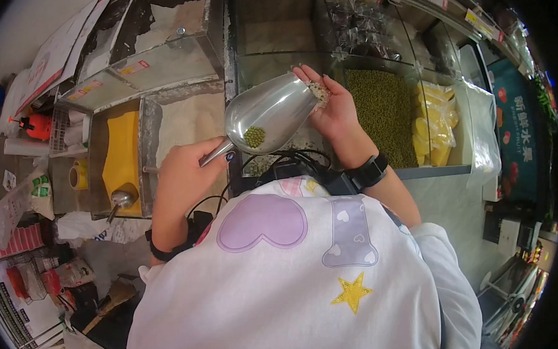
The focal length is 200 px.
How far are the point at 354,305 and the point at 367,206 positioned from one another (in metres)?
0.094

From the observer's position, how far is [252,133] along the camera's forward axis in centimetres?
30.1

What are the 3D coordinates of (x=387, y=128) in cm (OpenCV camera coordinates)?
(35.6, -14.8, 57.5)

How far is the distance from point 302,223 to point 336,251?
0.040 metres

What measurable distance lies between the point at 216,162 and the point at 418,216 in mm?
321

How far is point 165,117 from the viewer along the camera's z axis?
0.613 m

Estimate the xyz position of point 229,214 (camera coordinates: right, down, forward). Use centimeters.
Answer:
(-4.8, 3.9, 18.9)

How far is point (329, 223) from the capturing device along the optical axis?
17.4 cm

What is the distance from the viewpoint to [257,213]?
7.16 inches

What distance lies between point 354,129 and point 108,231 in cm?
160.4

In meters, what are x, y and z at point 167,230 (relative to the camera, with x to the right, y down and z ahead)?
(-0.143, 0.073, 0.222)

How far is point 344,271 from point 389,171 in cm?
20.1

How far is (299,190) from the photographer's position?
241 mm

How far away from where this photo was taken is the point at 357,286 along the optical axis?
5.30 inches

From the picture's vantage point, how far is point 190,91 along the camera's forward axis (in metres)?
0.559

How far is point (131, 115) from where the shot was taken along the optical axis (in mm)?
607

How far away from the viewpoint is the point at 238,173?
471mm

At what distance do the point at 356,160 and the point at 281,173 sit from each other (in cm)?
12.5
